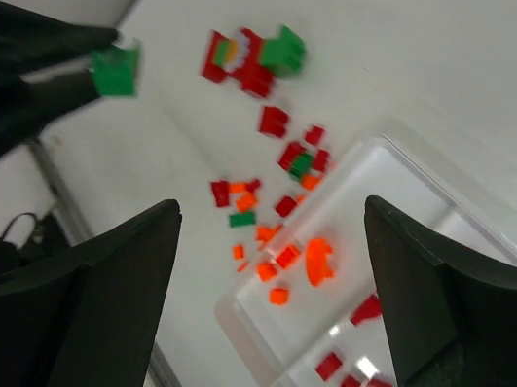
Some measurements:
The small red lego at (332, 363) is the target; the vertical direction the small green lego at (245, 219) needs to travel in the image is down.
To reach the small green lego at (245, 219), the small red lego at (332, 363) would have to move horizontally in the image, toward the left.
